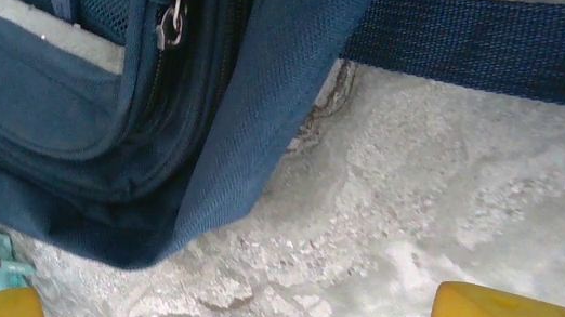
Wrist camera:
Is the bag at 50,49 neither right of the centre nor in the exact middle of the photo? Yes.
After a pan to centre the bag at 50,49 that goes twice as far as needed, on which side of centre does the bag at 50,49 end up, left or right? Right.
